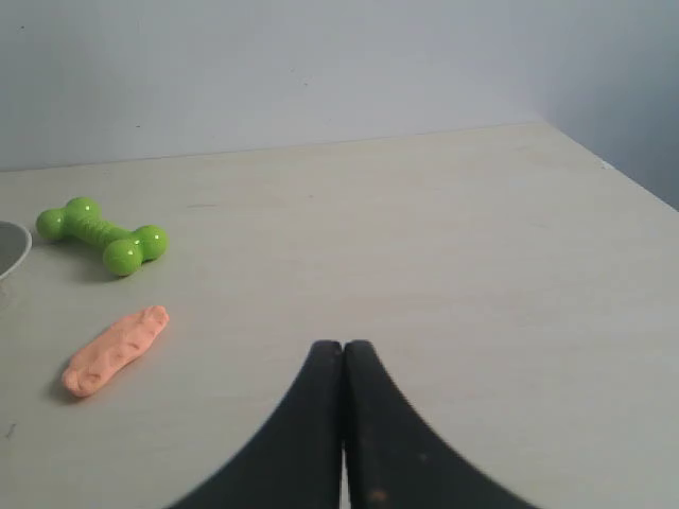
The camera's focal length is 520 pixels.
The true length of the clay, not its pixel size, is 0.085 meters.
